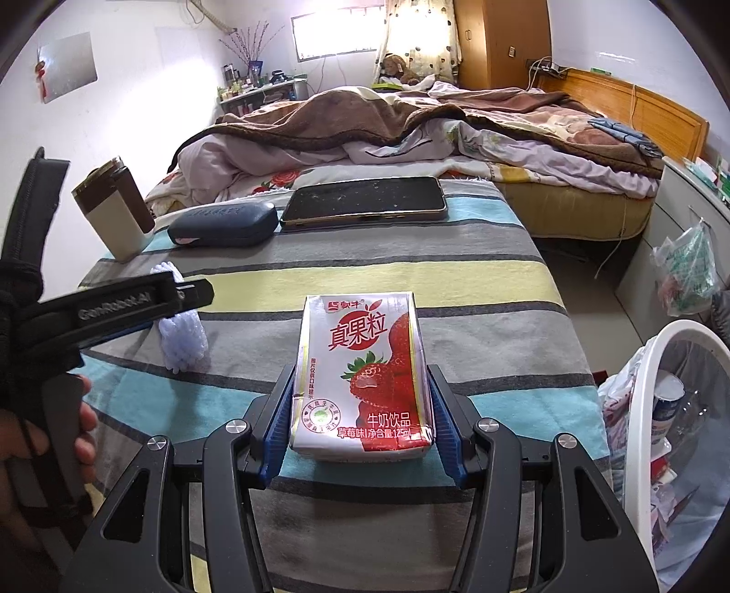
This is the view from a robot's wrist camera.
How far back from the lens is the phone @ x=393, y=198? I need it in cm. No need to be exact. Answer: 25
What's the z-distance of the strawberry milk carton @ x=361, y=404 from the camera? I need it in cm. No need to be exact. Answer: 9
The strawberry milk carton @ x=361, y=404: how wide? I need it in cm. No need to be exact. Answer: 5
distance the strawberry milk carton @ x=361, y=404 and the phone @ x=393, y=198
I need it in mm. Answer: 211
